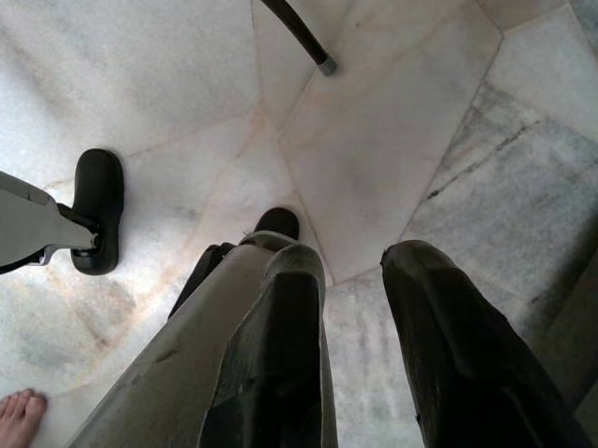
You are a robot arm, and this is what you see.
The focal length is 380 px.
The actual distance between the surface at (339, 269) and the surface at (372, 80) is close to 30.7 cm.
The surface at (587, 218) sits 63.2 cm from the camera.
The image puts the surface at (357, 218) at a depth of 61.5 cm.
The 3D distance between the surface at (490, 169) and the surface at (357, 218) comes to 23.3 cm.
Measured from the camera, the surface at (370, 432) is 65.6 cm away.
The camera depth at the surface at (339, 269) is 62.3 cm.
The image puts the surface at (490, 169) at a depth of 61.5 cm.
